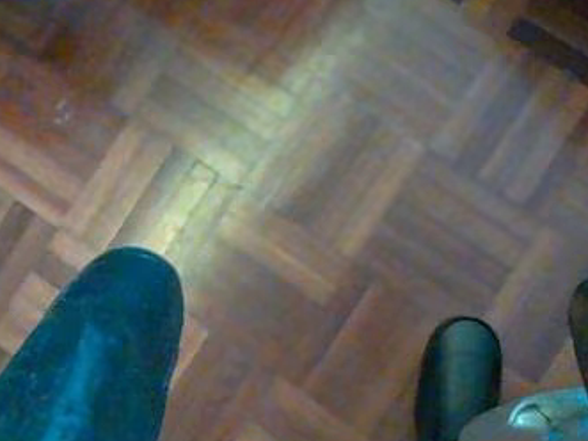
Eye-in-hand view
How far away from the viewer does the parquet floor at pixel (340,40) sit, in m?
About 0.675 metres.

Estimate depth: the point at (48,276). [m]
About 0.681 metres.

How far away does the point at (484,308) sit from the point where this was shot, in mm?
About 649 millimetres.

